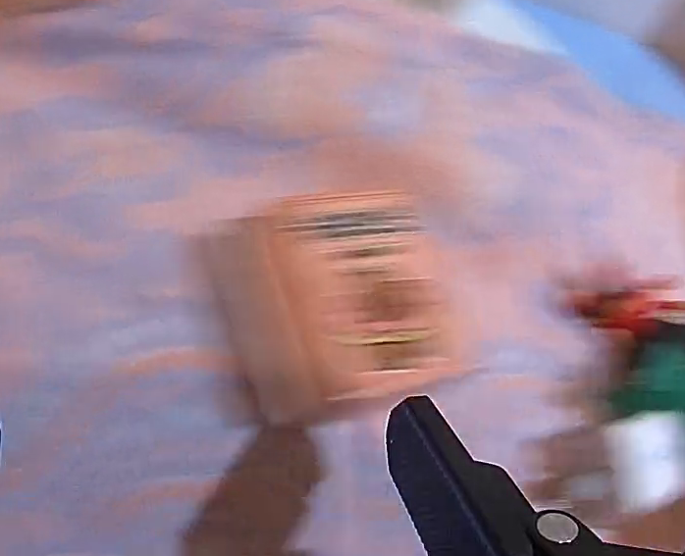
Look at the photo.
Between the point at column 294, row 446 and the point at column 490, row 351, the nearer to the camera turns out to be the point at column 294, row 446.
From where the picture was taken, the pink box seen at column 342, row 304 is about 14.6 cm away.
The distance from the camera to the white cube seen at column 657, row 456 comes out to 14.7 cm.
